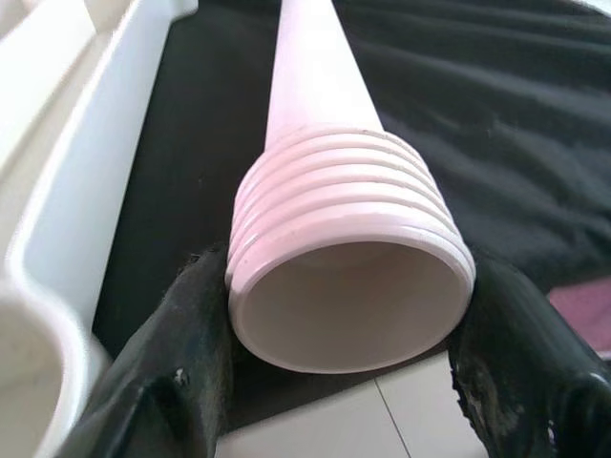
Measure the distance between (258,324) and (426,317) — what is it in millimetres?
35

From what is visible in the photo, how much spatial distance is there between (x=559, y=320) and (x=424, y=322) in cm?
2.5

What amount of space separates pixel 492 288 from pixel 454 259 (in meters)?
0.010

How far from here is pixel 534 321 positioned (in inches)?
2.48

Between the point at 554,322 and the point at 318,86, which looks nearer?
the point at 554,322

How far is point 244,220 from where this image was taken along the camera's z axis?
0.077 metres

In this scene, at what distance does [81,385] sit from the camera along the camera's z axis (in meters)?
0.075

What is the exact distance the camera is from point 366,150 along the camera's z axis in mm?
76

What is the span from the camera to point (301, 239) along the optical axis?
0.208 ft

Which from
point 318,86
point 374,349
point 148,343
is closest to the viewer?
point 148,343

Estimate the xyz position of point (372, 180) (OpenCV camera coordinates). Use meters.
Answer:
(0.012, -0.008, 0.070)

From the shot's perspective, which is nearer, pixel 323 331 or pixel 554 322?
pixel 554 322

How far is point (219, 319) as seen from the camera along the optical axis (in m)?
0.070

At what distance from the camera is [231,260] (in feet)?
0.245

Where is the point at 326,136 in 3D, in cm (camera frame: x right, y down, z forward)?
(0.4, -1.8, 8.0)

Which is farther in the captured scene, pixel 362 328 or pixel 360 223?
pixel 362 328

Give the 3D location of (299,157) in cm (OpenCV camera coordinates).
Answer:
(-0.1, -1.3, 7.7)

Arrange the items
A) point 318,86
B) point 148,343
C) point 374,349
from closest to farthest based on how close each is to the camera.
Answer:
1. point 148,343
2. point 374,349
3. point 318,86

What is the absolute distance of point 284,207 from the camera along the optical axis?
69 millimetres

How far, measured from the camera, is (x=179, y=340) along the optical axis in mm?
61

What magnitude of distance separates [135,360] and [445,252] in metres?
0.053

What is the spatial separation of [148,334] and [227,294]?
17 millimetres
